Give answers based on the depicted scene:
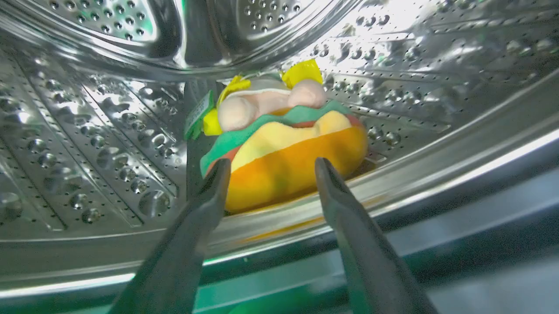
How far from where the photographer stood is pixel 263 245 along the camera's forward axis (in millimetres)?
107

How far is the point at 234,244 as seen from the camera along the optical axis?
0.110 m

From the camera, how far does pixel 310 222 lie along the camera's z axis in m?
0.111
